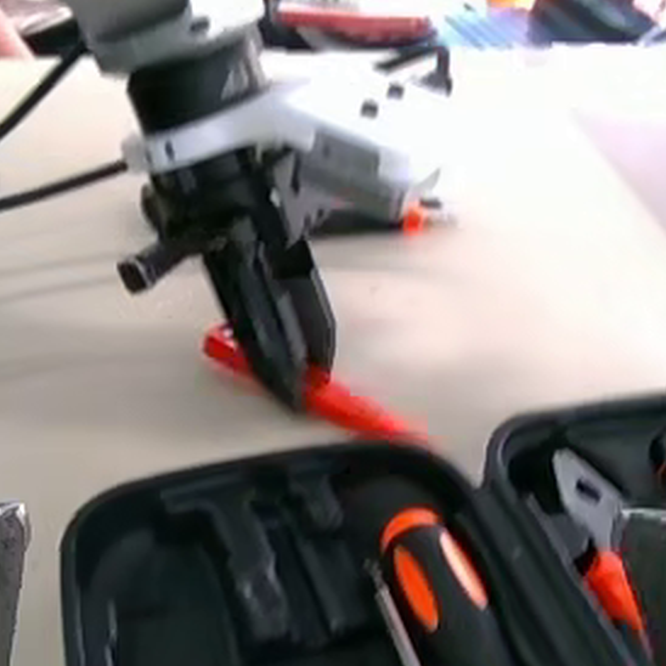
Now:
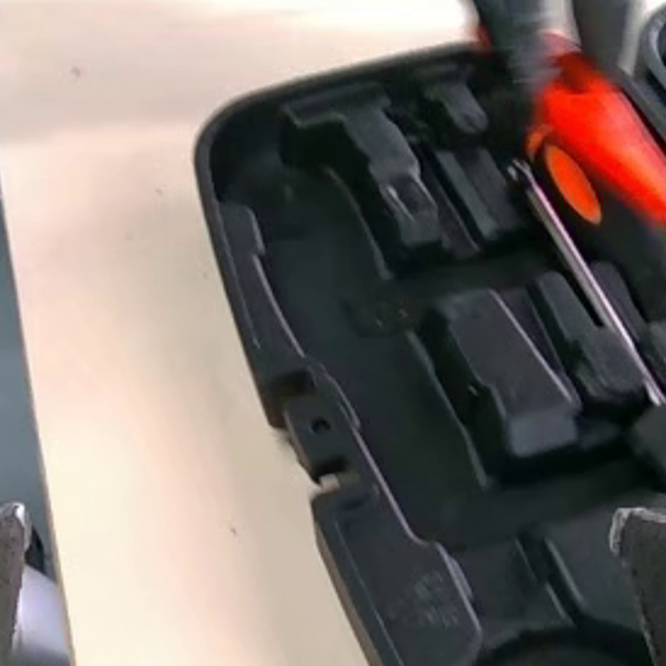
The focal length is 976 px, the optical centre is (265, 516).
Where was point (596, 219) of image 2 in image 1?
[434, 627]
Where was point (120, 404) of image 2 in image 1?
out of view
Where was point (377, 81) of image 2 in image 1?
[249, 473]
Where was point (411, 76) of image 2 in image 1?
[280, 469]
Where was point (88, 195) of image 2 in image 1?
out of view
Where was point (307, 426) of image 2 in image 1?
out of view
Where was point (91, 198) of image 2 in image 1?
out of view
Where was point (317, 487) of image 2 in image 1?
out of view
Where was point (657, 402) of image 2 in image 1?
out of view
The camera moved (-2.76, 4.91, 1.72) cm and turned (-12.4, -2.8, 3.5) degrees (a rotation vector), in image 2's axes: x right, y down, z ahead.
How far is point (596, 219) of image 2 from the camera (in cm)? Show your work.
Same point in image 1: (434, 627)
Lens distortion: small
Without the rotation = (434, 627) rotated by (12.4, 2.8, -3.5) degrees = (484, 403)
Shift in y = 403 - 219 = 184 px
Pixels from centre = 403 - 516 = -113 px
Depth = (focal length * move down - pixels from centre * move ahead) / shift = (976 * 4.91 - (-113) * 1.72) / 184 = (4792.16 - (-194.36)) / 184 = 4986.52 / 184 = 27.1 cm
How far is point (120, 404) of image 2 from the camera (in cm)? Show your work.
Same point in image 1: out of view, so can't triangulate
Depth: about 25.2 cm
